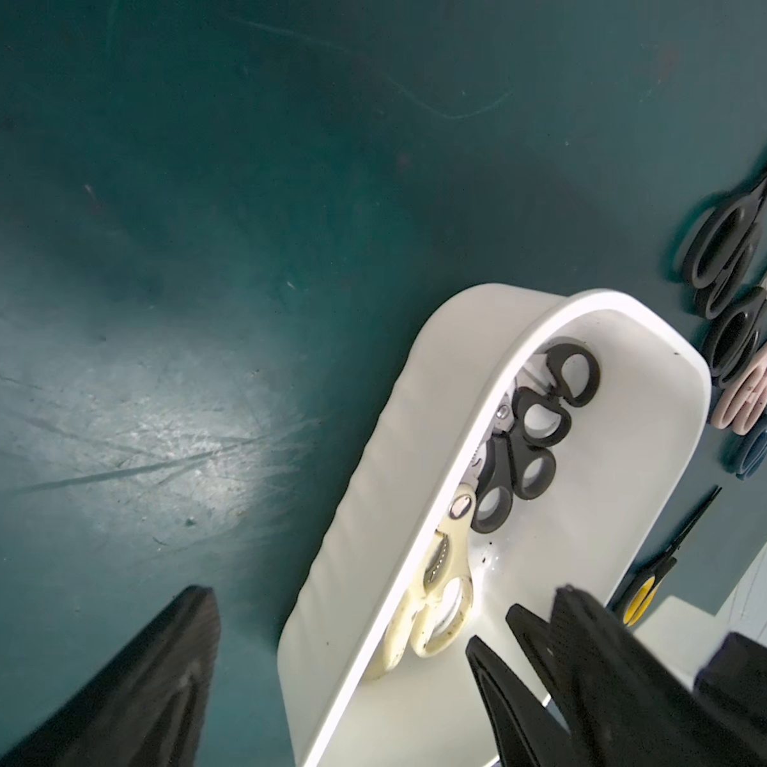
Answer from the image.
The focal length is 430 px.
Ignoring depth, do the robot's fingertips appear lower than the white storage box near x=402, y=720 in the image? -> no
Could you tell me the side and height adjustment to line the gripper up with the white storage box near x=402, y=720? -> right 0.9 centimeters, down 19.3 centimeters
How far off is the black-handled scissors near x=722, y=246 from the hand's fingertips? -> 30.8 centimeters
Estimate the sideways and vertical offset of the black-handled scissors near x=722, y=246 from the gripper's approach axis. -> right 21.6 centimeters, up 3.2 centimeters
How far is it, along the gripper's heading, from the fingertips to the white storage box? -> 7.4 centimeters
